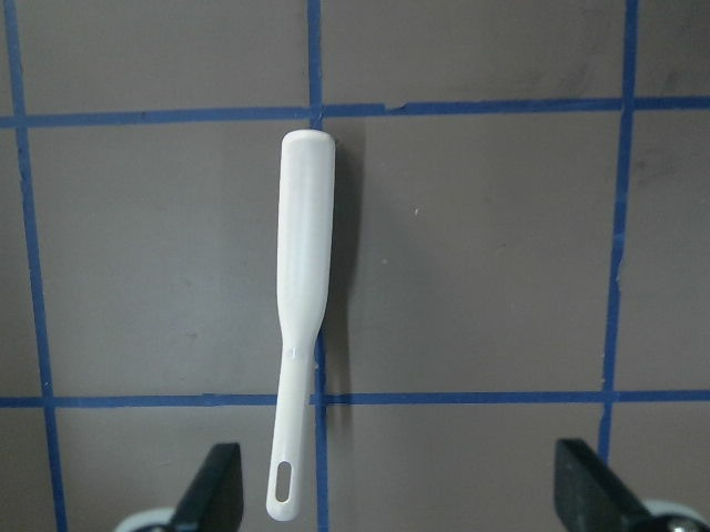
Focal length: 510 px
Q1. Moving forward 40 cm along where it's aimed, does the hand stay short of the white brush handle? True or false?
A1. False

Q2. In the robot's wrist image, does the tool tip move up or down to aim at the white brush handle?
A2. Up

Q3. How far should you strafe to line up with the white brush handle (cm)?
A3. Left 4.6 cm

